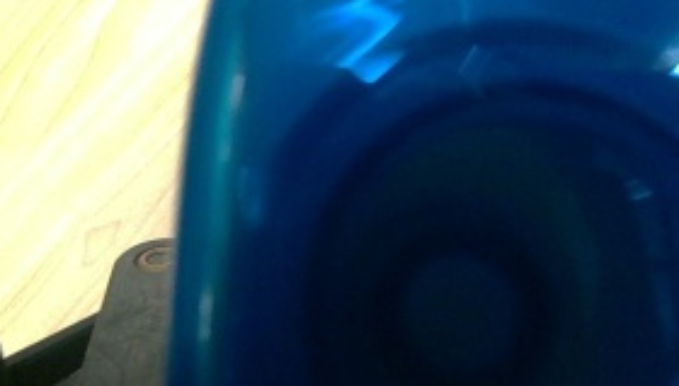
[request] what is distance of point [13, 173] to the camera
[reply] 8.3 inches
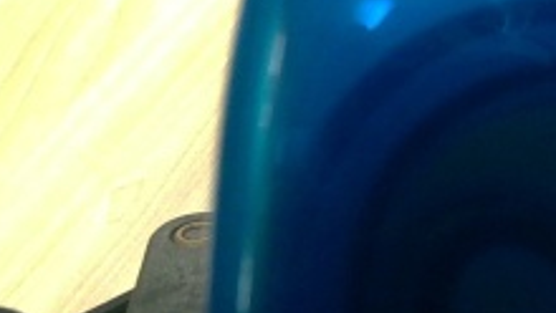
[request] what is distance of point [87, 253] to the camera
[reply] 9.5 inches
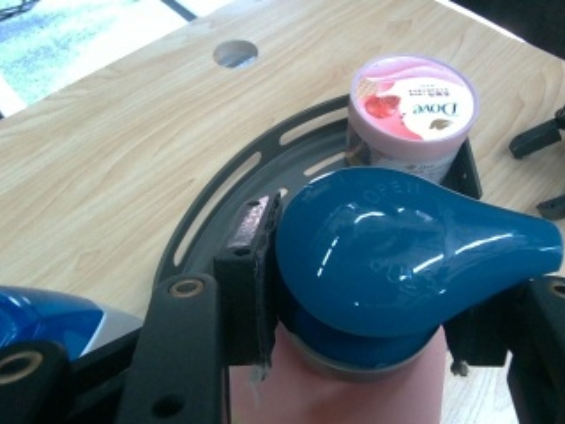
[request] what is distance of point [13, 290] to the camera
[reply] 4.7 inches
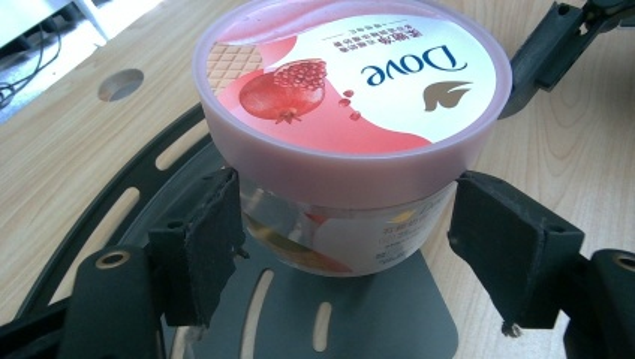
[request] what is distance of the jar @ [352, 112] to the camera
[reply] 3.0 inches
